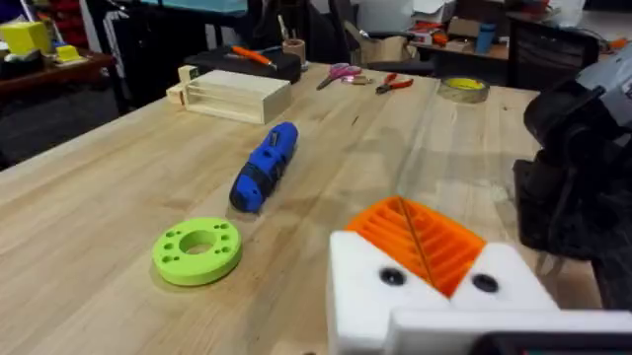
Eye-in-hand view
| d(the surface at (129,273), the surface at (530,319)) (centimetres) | 37.4 |
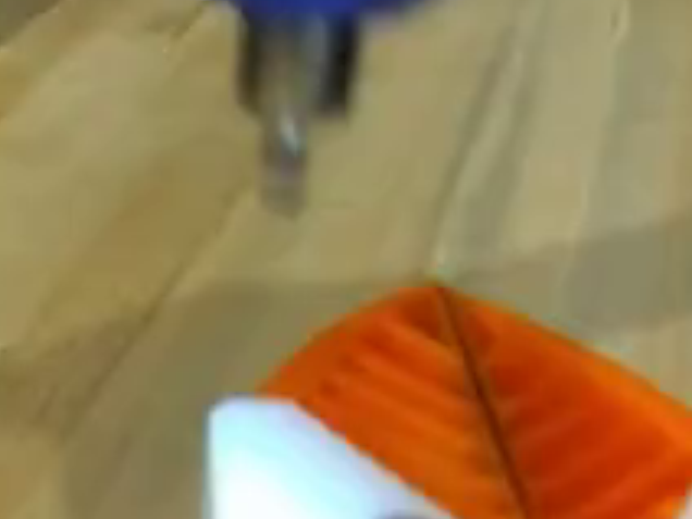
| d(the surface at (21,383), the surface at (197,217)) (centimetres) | 13.2 |
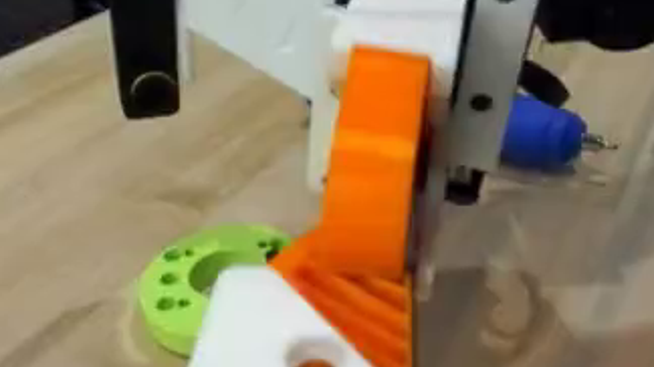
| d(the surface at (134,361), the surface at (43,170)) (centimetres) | 20.4 |
